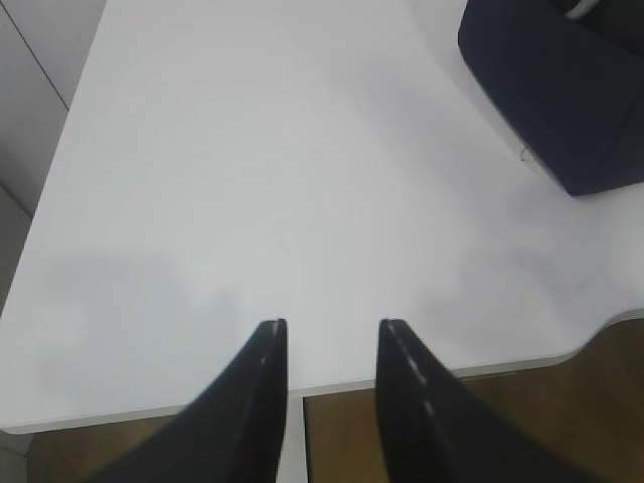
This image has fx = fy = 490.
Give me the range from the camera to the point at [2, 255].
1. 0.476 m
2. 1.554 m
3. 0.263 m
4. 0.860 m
4.
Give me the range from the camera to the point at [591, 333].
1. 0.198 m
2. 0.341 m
2.
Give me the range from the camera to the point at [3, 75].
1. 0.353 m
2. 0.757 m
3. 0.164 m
2.
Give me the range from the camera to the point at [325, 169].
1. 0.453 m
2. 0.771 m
1.
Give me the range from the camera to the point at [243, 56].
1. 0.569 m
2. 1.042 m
1.
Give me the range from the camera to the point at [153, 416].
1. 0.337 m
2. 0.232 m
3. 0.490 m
1.
